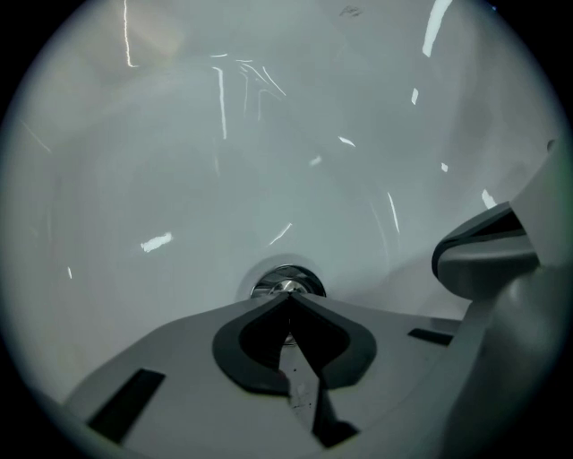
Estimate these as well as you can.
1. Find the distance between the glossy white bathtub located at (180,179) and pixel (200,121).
Approx. 9.7 centimeters.
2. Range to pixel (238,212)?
Approx. 11.6 centimeters.
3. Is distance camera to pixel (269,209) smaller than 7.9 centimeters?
Nope.
